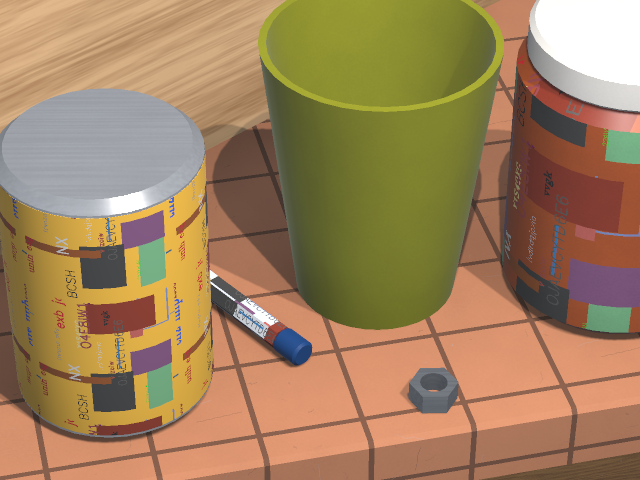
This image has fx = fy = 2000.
How far away does the cup @ <378, 163> sit from the point where this was shot?
[a] 228 cm
[b] 128 cm
[c] 406 cm
[d] 72 cm
-> [d] 72 cm
what's the real distance the cup @ <378, 163> to the nut @ <433, 382>
[a] 9 cm
[b] 18 cm
-> [a] 9 cm
To grasp the nut @ <433, 382>, what opening width is needed?
[a] 2 cm
[b] 4 cm
-> [a] 2 cm
